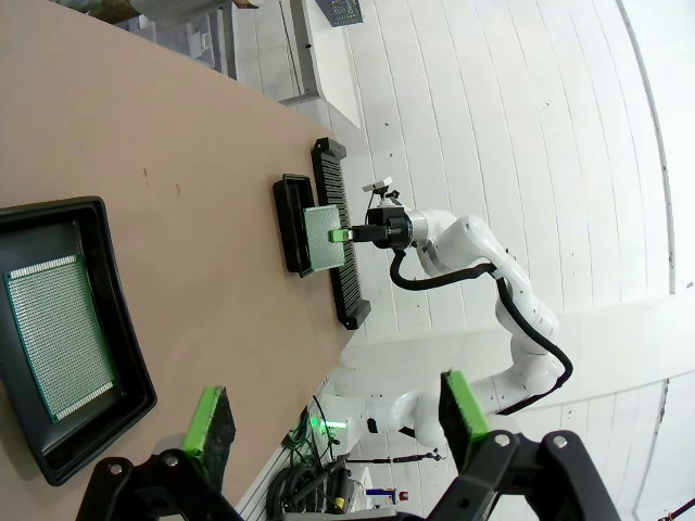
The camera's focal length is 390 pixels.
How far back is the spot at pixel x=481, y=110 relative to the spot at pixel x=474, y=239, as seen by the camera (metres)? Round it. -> About 1.1 m.
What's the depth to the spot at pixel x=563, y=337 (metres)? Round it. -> The camera is 1.9 m from the spot at pixel x=563, y=337.
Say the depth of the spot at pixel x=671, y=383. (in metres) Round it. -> I'd say 1.8 m.
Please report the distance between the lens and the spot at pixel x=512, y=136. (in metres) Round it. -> Somewhere near 1.8 m.
